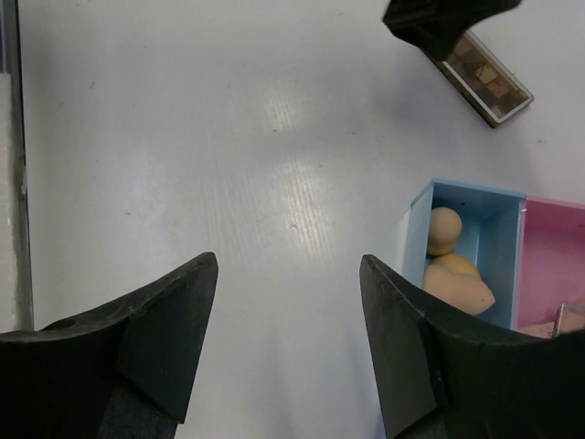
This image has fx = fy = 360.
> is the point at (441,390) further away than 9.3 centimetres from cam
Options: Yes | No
No
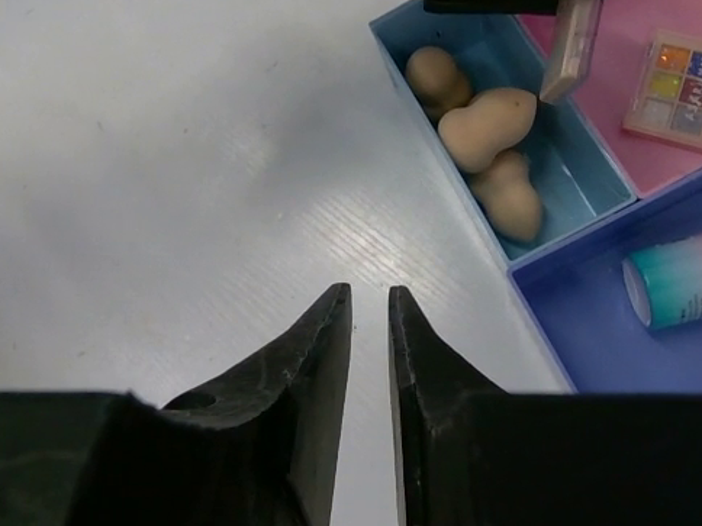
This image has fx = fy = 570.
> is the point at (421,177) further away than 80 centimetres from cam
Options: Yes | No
No
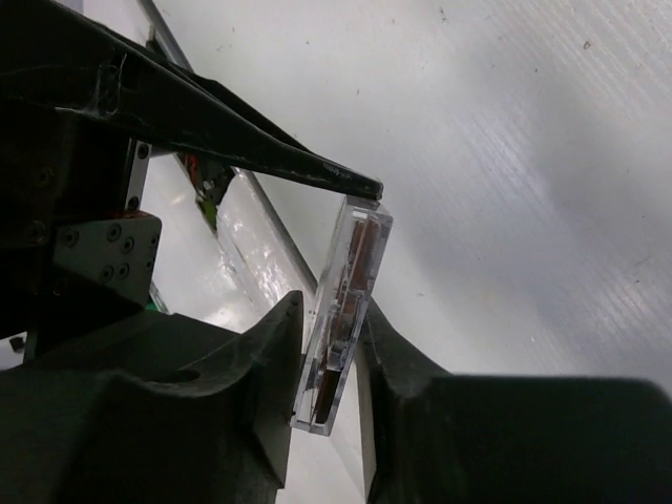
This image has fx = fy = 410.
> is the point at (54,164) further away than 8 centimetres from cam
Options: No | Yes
Yes
